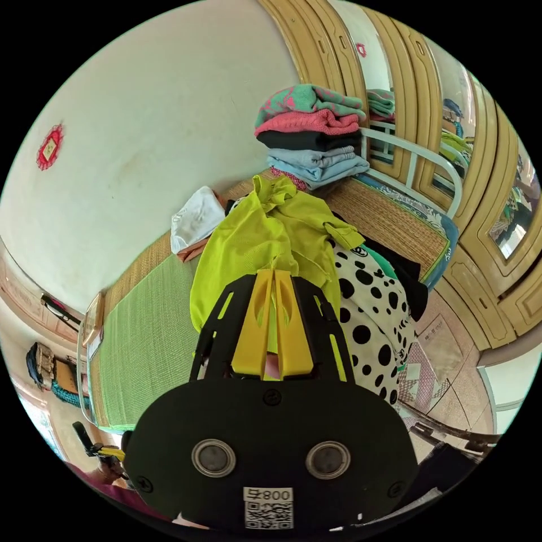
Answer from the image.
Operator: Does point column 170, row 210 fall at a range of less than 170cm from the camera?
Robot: Yes.
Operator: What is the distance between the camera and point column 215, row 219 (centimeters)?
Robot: 56.5cm.
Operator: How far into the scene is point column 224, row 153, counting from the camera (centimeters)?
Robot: 67.6cm.
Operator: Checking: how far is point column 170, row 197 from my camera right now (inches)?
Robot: 27.8in.
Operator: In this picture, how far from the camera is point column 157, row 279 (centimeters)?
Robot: 61.9cm.
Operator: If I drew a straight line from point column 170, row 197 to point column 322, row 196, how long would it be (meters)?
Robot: 0.783m.
